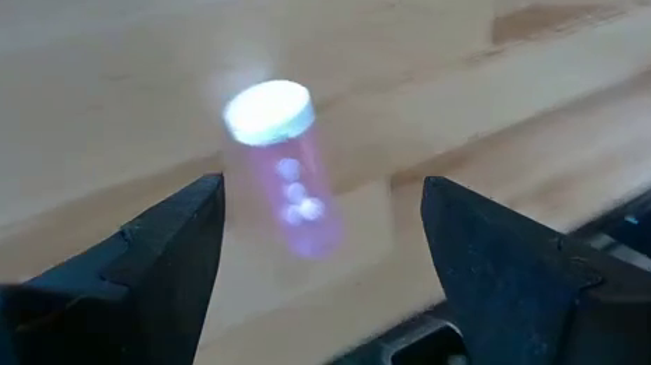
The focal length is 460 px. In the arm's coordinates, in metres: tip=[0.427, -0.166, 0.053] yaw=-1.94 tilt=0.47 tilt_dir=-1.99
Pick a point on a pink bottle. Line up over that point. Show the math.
Pink bottle: pixel (268, 113)
Spot straight below the gripper: (244, 119)
Error right in the picture: about 0.008 m
Error up in the picture: about 0.001 m
Picture right, in the arm's axes = (cos(yaw), sin(yaw)) = (cos(-1.94), sin(-1.94)) = (-0.361, -0.933)
Picture up, in the arm's axes = (-sin(yaw), cos(yaw)) = (0.933, -0.361)
Move = error right * picture right + error up * picture up = 0.008 * (-0.361, -0.933) + 0.001 * (0.933, -0.361) = (-0.002, -0.008) m
New position = tip + move = (0.427, -0.166) + (-0.002, -0.008) = (0.425, -0.174) m
Distance to move = sqrt((-0.002)^2 + (-0.008)^2) = 0.008 m
Already lined up (within 0.02 m)? 0.008 < 0.02, so yes
